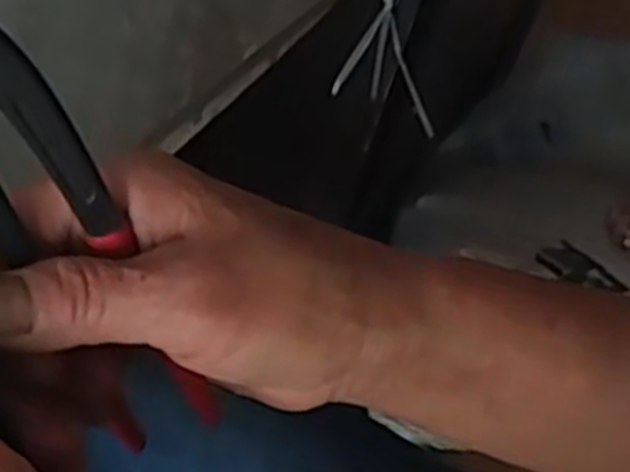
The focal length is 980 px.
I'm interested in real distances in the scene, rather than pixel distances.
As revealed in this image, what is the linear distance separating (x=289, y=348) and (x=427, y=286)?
4.9cm

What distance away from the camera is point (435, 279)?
283mm

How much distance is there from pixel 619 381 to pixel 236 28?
0.901 ft

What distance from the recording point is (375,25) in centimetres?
87.1

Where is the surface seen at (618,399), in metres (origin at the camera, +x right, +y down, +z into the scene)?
(0.088, 0.049, 0.305)

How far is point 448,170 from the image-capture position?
1.188 metres

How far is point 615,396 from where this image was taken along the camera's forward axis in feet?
1.000

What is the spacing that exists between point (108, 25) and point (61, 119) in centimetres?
27.2

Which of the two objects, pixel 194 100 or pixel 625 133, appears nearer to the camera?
pixel 194 100

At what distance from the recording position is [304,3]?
519mm

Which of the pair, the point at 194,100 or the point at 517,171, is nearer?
the point at 194,100

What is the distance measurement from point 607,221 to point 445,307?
68.5cm

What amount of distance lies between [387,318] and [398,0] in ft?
2.184

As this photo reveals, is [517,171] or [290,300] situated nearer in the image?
[290,300]

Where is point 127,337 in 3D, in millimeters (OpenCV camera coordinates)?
(-48, 26, 246)

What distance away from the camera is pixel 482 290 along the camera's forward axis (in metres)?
0.291

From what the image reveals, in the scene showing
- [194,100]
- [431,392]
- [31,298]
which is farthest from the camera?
[194,100]

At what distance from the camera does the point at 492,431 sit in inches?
12.37

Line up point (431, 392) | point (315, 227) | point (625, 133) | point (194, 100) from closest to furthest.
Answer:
point (315, 227) → point (431, 392) → point (194, 100) → point (625, 133)

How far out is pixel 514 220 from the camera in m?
1.036

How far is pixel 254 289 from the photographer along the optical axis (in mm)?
245

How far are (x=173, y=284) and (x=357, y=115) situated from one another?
785mm

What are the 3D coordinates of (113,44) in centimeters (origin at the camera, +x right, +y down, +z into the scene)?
(-9.8, -9.4, 47.5)
